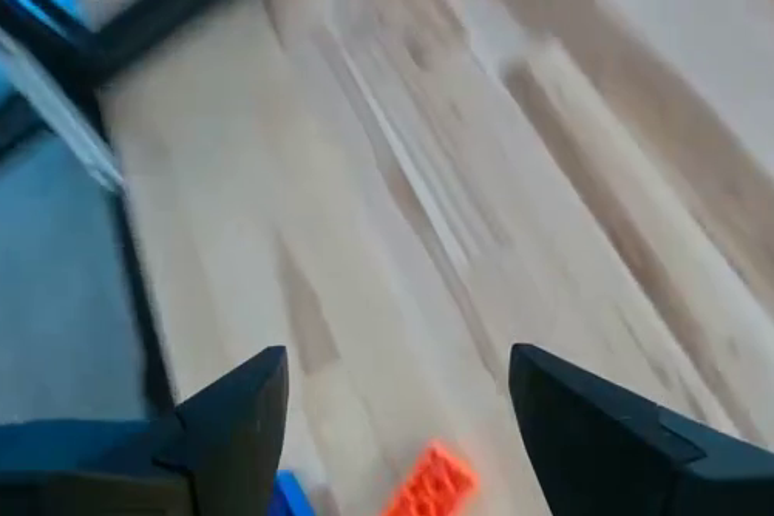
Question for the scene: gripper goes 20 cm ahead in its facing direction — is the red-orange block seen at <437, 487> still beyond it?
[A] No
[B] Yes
A
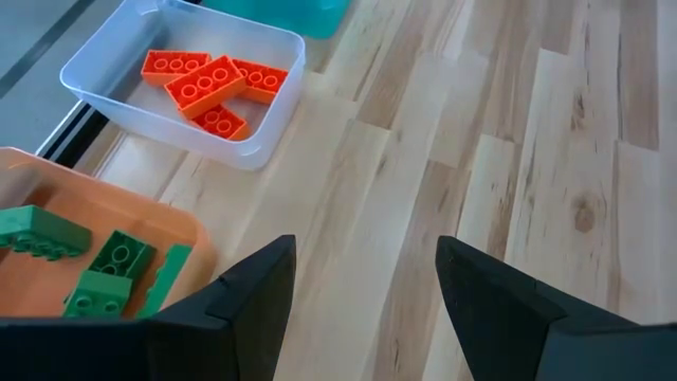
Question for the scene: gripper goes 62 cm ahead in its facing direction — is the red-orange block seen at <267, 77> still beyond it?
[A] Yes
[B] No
B
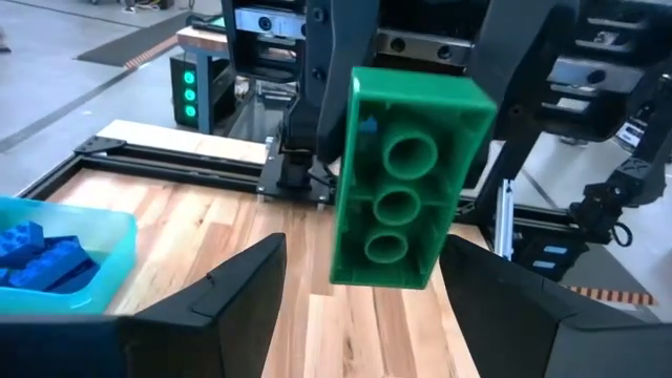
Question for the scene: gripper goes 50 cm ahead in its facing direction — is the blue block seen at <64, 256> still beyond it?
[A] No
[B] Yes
A
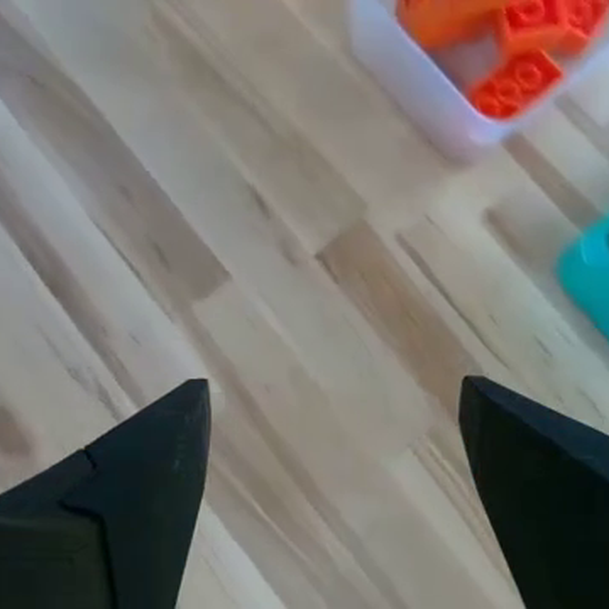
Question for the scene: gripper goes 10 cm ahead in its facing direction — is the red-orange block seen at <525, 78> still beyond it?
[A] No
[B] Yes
B
